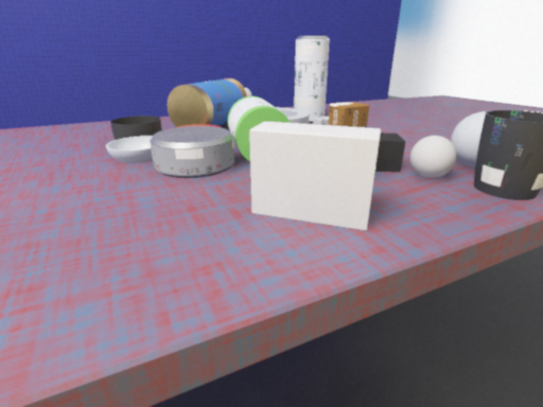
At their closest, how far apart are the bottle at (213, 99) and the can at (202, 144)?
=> around 0.092 m
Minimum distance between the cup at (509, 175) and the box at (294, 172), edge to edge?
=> around 0.111 m
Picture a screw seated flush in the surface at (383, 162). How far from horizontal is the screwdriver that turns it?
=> around 0°
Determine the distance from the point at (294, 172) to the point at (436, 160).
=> around 0.152 m
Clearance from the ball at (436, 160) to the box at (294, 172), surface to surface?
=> around 0.093 m
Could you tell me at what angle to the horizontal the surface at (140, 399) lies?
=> around 90°
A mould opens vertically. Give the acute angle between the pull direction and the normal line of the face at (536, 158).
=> around 85°
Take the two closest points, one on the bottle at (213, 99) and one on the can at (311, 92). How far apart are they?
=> around 0.080 m
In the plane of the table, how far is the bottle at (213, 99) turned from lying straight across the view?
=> around 68°
